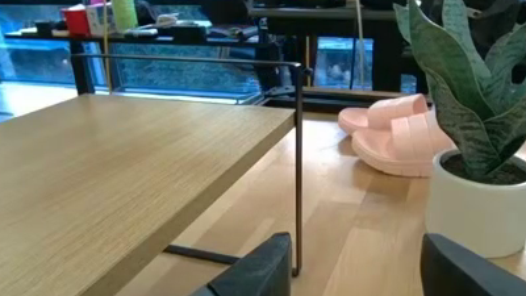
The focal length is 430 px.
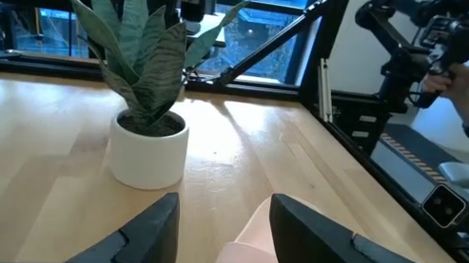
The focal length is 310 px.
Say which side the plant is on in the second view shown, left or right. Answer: Left
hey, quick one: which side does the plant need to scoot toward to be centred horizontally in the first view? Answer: Left
